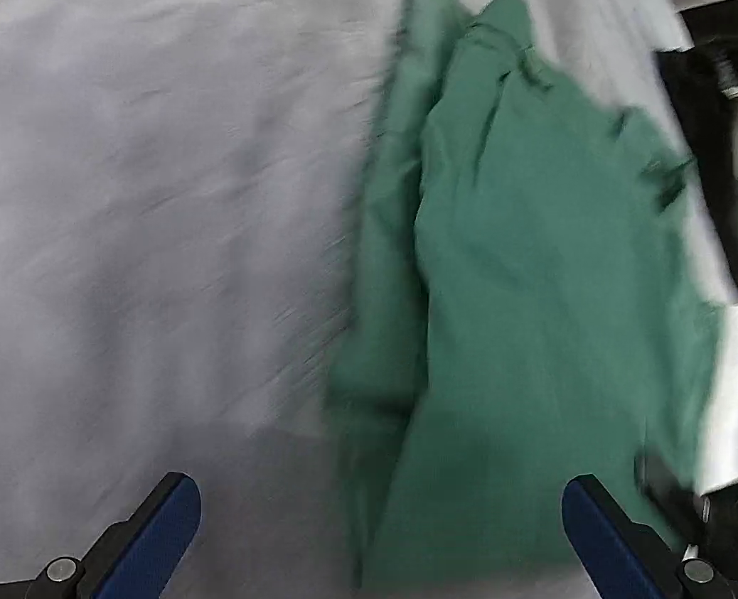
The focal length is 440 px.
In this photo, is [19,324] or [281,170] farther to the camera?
[281,170]

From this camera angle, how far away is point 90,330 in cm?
11.7

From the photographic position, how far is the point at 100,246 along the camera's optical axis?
122 mm

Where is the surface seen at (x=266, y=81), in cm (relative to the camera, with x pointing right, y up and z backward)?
(-4.2, 9.1, -16.2)

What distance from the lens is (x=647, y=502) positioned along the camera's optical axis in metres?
0.174

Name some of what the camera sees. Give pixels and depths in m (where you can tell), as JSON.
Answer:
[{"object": "bed", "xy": [57, 221], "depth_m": 0.113}, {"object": "folded green garment", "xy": [533, 306]}]

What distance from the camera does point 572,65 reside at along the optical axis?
12.45 inches

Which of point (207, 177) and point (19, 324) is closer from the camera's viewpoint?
point (19, 324)

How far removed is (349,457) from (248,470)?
0.039 metres

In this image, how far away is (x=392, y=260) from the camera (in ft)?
0.559

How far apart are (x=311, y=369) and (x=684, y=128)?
0.680 m

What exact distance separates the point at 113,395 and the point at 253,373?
4.9 cm

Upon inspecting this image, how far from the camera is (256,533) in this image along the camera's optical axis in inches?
5.25

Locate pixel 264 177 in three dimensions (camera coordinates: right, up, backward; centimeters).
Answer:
(-3.9, 4.7, -15.8)

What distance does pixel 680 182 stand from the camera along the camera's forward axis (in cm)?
34.4

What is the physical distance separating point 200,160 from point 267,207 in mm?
31

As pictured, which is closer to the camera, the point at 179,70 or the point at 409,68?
the point at 179,70

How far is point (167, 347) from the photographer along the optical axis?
0.131 m
